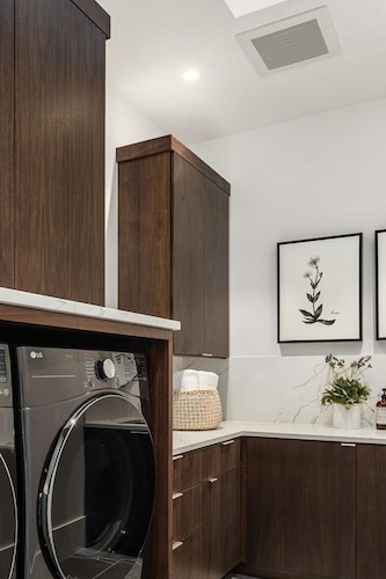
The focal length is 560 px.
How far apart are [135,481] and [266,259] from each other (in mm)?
2507

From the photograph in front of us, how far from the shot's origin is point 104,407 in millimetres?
1410

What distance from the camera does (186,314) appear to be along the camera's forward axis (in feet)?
10.6

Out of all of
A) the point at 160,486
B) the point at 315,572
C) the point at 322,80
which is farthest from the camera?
the point at 322,80

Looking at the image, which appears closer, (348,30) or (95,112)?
(95,112)

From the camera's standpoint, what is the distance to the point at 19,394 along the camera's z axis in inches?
44.8

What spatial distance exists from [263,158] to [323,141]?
0.39 metres

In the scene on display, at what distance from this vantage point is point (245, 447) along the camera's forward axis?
3.05 metres

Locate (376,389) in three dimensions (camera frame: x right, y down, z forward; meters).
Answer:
(1.09, 0.62, 3.43)

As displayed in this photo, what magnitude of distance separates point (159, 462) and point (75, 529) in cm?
47

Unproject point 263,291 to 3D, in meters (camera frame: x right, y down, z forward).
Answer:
(0.46, 0.03, 3.84)

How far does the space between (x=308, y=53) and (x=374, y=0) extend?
0.42 m

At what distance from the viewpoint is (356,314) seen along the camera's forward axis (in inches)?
138

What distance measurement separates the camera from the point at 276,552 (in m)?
2.91

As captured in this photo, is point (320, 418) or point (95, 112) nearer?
point (95, 112)

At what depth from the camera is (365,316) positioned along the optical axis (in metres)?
3.52

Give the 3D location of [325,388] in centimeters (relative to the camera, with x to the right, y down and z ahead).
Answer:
(82, 64, 356)

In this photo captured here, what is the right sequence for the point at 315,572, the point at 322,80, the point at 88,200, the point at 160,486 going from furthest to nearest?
the point at 322,80 → the point at 315,572 → the point at 88,200 → the point at 160,486

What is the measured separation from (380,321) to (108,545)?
2.47m

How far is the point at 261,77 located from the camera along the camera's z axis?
3.34 meters

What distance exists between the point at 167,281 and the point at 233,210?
1.10 metres

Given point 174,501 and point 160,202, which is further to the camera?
point 160,202

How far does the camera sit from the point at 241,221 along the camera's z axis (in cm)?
397
